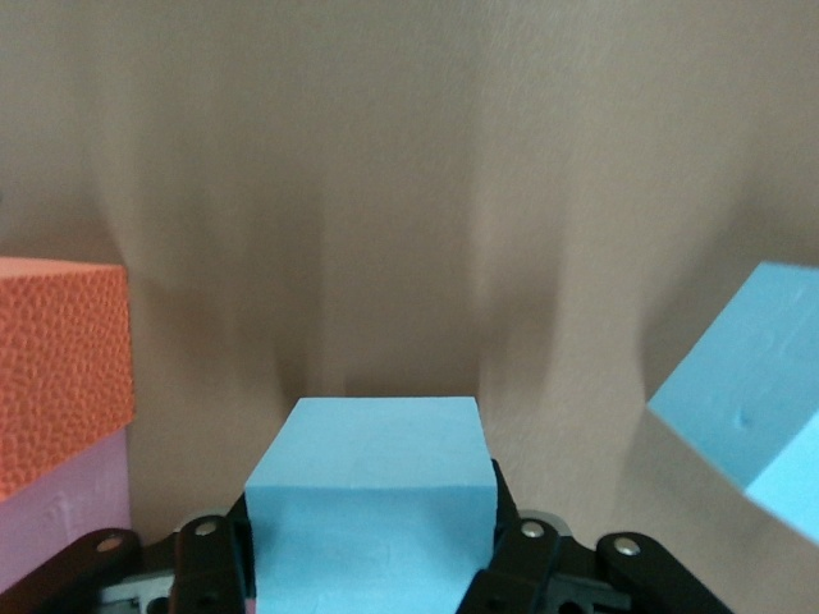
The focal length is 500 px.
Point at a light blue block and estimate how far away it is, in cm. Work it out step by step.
Position in the image: (371, 493)
Edge pixels: (248, 505), (495, 505)
Apparent size = 495 − 248 = 247 px
Physical size ≈ 6.0 cm
Distance from the camera = focal length × physical size ÷ apparent size = 500 × 6.0 ÷ 247 = 12.1 cm
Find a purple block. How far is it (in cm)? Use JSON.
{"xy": [78, 499], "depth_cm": 16.7}
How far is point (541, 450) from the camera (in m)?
0.18
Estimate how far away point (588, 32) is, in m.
0.15
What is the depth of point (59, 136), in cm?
17.2
